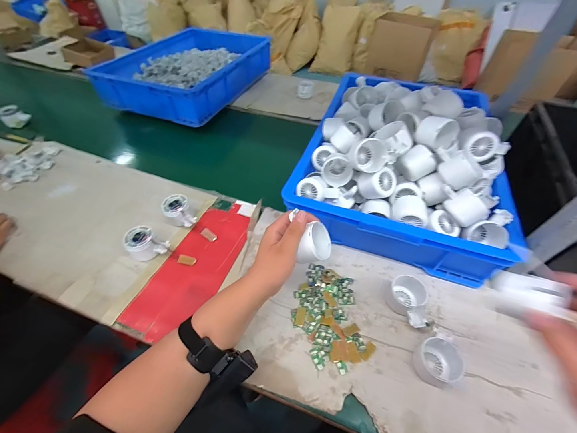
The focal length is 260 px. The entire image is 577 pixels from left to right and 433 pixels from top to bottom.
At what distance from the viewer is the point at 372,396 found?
386mm

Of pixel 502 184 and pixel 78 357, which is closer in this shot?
pixel 502 184

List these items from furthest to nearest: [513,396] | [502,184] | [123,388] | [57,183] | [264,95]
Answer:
[264,95] > [57,183] > [502,184] > [513,396] > [123,388]

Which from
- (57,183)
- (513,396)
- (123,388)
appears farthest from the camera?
(57,183)

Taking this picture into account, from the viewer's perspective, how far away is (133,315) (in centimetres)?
46.7

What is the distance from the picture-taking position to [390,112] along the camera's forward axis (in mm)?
567

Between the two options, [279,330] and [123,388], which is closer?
[123,388]

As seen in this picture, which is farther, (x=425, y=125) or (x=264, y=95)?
(x=264, y=95)

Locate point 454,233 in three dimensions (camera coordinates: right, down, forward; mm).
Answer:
(296, 30, 459)

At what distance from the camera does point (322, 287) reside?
487 mm

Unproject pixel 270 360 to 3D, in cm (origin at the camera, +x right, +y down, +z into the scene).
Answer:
(-2.9, 23.3, 41.7)

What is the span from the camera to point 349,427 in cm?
36.3

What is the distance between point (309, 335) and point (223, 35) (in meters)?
1.38

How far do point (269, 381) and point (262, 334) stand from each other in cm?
7.1

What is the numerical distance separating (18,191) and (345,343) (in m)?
0.86

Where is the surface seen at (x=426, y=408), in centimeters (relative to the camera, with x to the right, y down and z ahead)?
(20.5, 28.5, 38.3)

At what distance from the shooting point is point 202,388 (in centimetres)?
35.5

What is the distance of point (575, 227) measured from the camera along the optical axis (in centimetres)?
36.2

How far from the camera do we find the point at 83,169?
0.72 metres

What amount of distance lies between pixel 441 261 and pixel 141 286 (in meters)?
0.58

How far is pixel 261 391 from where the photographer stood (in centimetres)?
39.1

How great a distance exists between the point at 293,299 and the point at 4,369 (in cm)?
63.2

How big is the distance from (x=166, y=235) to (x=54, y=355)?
1.329ft
